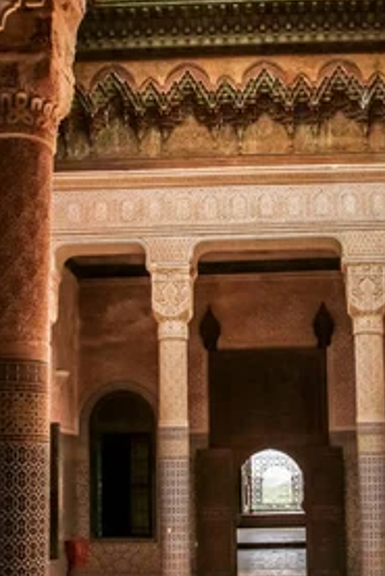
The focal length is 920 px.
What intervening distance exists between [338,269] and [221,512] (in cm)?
301

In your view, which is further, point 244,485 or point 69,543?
point 244,485

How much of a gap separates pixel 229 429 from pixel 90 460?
1616 millimetres

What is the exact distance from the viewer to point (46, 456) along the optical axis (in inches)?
127

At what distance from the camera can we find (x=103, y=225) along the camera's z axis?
833 centimetres

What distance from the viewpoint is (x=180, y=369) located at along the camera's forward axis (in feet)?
27.4

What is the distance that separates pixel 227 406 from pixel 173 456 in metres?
2.35

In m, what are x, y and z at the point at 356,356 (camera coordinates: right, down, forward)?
(1.50, 0.63, 8.31)

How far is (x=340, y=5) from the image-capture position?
742 centimetres

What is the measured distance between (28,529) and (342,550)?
733cm

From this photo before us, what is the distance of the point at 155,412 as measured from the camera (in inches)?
414

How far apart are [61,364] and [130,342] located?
105cm

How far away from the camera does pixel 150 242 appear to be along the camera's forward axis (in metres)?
8.32

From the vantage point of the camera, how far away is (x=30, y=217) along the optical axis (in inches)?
128

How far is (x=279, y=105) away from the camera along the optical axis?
8.04m

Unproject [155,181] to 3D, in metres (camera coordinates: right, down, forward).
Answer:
(-0.33, -0.94, 8.31)

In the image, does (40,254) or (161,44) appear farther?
(161,44)

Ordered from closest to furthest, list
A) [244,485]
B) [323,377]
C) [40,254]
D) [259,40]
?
[40,254] → [259,40] → [323,377] → [244,485]

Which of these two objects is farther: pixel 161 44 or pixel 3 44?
pixel 161 44

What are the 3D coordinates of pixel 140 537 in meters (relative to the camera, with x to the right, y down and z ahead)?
(-0.58, 2.81, 10.29)

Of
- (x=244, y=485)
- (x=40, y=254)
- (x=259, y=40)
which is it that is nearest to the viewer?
(x=40, y=254)

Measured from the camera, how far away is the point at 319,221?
817 cm

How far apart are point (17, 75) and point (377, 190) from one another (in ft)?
17.6
